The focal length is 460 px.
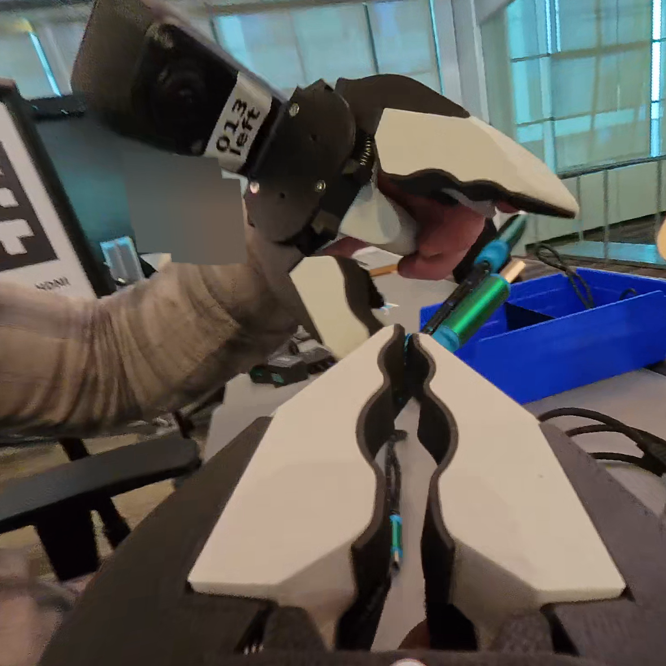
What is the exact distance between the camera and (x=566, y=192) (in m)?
0.159

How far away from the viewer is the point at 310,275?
0.730 ft

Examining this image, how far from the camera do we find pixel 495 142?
6.69 inches

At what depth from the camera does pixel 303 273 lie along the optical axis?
0.226 metres

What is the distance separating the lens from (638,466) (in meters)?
0.366

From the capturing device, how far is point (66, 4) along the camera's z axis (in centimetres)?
412.2

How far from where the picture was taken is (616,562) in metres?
0.058

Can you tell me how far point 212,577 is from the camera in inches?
2.57

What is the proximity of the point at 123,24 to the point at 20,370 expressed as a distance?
310 mm

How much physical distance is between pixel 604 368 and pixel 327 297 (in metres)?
0.472

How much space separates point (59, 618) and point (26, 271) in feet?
1.587

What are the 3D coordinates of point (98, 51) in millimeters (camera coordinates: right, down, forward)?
(-73, -90, 173)

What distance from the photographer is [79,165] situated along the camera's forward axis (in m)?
3.609

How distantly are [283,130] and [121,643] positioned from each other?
0.223 metres

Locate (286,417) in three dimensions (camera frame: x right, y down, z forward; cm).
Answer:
(-0.9, 1.8, 9.7)

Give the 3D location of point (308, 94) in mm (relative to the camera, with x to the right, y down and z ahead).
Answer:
(-8, -109, 227)
